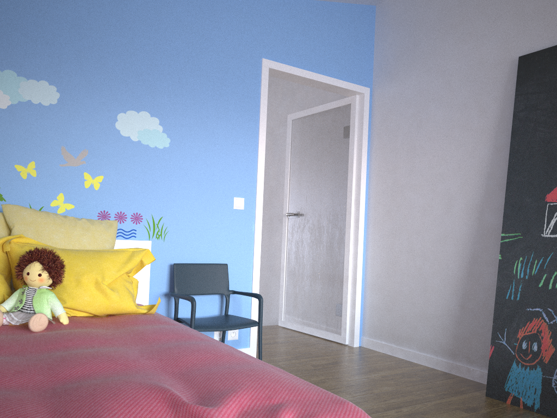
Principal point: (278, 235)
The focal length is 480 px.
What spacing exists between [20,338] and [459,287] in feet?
8.56

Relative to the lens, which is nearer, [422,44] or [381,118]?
[422,44]

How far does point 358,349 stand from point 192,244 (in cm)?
163

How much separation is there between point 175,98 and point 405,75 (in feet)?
5.85

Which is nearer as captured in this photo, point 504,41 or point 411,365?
point 504,41

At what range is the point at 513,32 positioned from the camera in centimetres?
297

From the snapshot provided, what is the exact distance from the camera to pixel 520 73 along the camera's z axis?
2872 mm

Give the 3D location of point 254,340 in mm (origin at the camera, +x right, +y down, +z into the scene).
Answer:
(-172, 747, 3413)

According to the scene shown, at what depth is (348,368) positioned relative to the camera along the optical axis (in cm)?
326

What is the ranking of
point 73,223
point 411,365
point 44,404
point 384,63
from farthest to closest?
1. point 384,63
2. point 411,365
3. point 73,223
4. point 44,404

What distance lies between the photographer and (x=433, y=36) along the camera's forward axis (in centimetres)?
349

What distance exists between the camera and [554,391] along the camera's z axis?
247 centimetres

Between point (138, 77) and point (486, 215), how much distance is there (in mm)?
2342

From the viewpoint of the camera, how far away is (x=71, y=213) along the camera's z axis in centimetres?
275

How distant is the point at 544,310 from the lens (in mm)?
2567

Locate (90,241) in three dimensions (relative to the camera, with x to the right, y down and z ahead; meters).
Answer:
(-0.97, 0.03, 2.49)

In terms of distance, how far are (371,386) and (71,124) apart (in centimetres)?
232

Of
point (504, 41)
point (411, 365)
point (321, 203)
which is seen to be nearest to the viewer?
point (504, 41)

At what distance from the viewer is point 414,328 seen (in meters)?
3.53

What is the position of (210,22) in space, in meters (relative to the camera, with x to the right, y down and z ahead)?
(-0.45, -1.42, 3.20)

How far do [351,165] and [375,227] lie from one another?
1.81 feet

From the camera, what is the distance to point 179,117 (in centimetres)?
309

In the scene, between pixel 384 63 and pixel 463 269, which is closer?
pixel 463 269
